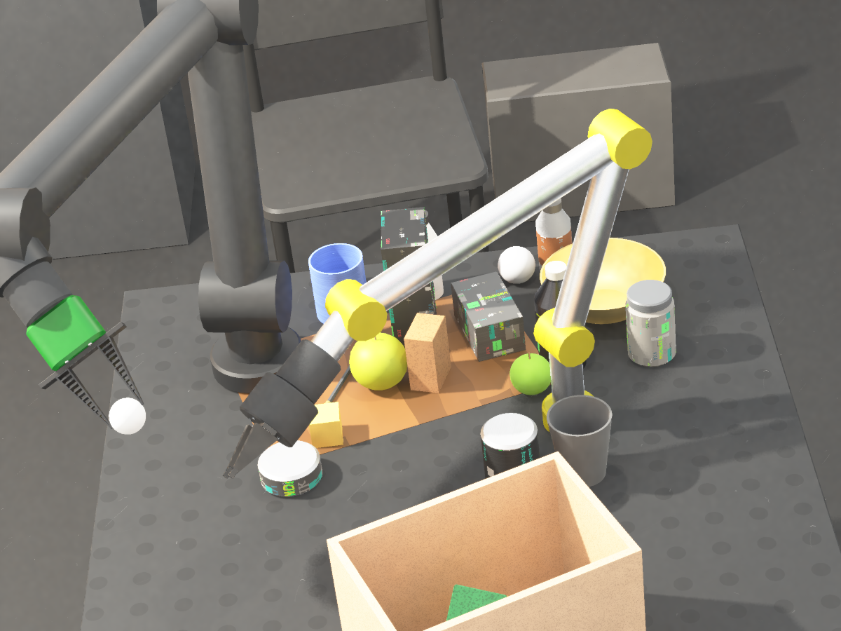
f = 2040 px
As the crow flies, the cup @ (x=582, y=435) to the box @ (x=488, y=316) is 35 cm.
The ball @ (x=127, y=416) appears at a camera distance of 237 cm.
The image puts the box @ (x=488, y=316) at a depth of 293 cm.
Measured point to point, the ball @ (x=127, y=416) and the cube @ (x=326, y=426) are 49 cm apart.
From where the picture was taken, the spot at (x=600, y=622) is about 230 cm away.
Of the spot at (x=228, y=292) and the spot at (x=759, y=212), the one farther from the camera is the spot at (x=759, y=212).
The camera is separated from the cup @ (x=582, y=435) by 263 cm.
